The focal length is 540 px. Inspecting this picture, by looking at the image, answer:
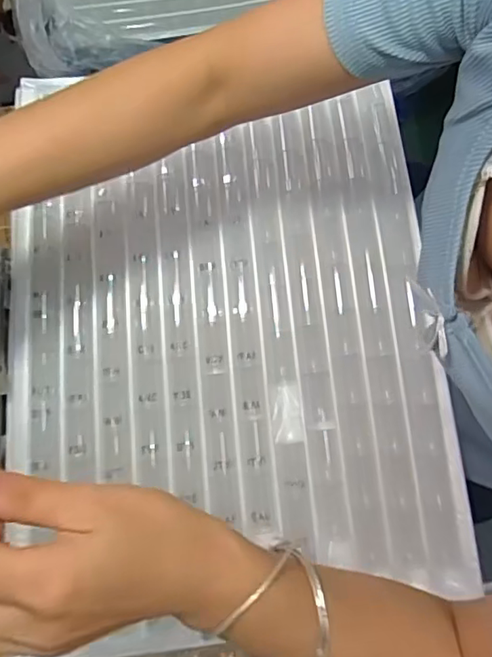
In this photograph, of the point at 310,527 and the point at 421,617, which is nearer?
the point at 421,617

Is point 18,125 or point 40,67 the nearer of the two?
point 18,125

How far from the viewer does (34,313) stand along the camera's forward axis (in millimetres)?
447

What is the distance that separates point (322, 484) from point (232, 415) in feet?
0.279

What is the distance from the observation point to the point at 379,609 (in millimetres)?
323

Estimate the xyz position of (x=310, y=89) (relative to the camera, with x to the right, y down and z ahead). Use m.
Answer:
(0.036, -0.135, 0.281)

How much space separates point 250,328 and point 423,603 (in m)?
0.213

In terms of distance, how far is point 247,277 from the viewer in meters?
0.445

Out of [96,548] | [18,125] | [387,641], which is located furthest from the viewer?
[387,641]

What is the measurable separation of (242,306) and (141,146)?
0.582ft

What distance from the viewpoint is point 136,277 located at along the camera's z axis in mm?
451

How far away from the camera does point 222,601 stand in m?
0.270

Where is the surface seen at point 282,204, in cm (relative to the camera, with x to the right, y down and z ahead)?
(3.2, -10.9, 44.7)

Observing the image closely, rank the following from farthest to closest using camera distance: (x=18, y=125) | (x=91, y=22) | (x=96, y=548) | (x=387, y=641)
(x=91, y=22) → (x=387, y=641) → (x=18, y=125) → (x=96, y=548)

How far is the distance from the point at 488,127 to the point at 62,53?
2.127 ft

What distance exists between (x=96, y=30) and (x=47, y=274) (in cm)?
41.4

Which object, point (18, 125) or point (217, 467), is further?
point (217, 467)

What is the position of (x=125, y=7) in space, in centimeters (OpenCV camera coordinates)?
(-17.9, -47.5, 72.6)

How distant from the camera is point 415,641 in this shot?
1.021 feet

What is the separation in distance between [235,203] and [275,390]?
15.6 cm

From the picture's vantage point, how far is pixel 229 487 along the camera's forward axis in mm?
432

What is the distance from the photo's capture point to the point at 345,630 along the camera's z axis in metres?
0.308

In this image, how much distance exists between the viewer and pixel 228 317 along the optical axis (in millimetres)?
445
